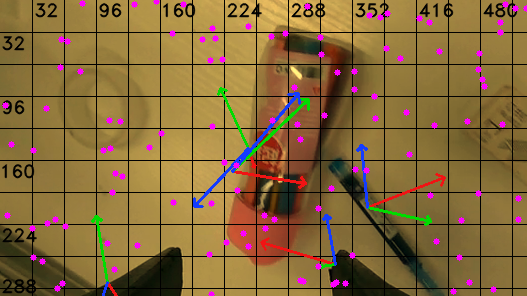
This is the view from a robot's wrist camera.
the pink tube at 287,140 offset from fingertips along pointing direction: 72 millimetres
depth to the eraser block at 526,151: 211 millimetres
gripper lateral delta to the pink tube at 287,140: Right by 14 millimetres
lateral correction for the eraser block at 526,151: Right
